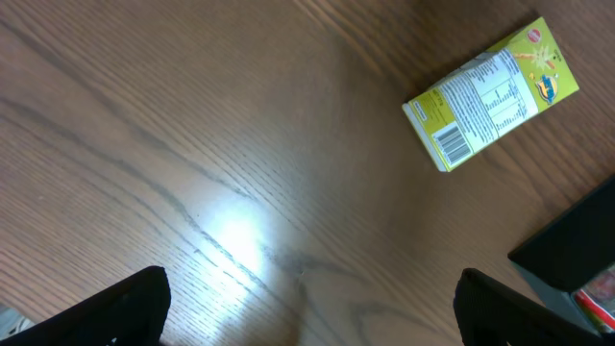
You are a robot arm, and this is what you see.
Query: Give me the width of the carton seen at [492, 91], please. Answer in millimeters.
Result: 77 millimeters.
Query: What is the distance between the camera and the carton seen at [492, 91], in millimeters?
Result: 288 millimeters.
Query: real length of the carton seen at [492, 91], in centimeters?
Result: 15.2 centimeters.
